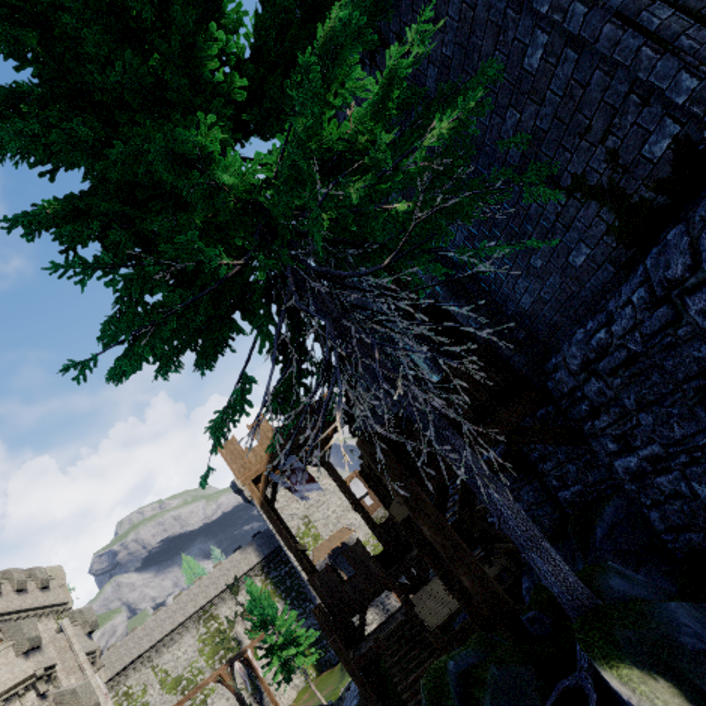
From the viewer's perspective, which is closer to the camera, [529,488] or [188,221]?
[188,221]

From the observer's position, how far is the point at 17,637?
28.4m

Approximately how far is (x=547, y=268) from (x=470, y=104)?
387 centimetres

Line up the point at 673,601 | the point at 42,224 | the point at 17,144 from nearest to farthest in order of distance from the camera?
the point at 17,144, the point at 42,224, the point at 673,601

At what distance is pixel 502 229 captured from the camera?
703 cm

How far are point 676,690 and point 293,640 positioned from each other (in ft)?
129

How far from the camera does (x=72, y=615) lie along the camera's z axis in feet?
115

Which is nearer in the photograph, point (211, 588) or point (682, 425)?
point (682, 425)

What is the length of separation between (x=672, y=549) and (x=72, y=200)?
892 centimetres

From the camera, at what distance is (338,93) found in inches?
151

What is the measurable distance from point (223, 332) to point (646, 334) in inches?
203

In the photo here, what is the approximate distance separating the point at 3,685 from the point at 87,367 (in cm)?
3546

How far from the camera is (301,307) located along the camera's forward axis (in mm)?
4413

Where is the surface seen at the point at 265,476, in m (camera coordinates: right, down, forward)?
(-4.55, 6.37, 24.25)

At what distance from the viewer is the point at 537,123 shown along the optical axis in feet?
18.0

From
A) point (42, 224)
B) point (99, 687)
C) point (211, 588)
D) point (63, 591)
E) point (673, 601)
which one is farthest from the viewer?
point (211, 588)

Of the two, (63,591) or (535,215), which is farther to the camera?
(63,591)

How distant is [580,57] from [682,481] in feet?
16.0

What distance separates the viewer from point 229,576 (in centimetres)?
5566

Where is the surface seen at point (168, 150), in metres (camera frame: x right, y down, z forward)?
(-1.37, -1.49, 3.54)

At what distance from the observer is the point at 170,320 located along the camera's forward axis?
4092 mm

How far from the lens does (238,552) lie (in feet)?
186

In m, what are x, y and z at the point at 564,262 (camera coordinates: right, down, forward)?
(2.72, -1.17, 6.41)
